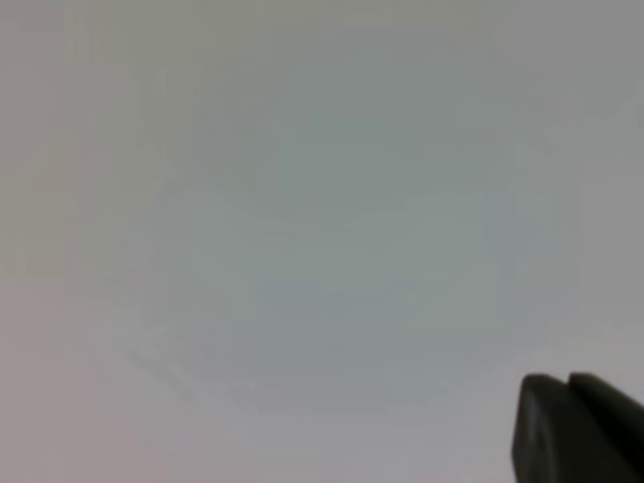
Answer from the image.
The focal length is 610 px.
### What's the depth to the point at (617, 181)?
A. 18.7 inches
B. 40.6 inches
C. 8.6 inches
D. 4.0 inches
A. 18.7 inches

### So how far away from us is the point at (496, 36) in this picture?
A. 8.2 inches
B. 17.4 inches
B. 17.4 inches

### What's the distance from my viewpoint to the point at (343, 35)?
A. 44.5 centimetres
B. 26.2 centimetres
A. 44.5 centimetres

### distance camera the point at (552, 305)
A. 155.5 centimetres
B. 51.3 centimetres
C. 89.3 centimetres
B. 51.3 centimetres

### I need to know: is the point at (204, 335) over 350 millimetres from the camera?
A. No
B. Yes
B. Yes

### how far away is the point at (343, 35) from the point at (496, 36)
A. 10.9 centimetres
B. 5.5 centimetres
A. 10.9 centimetres

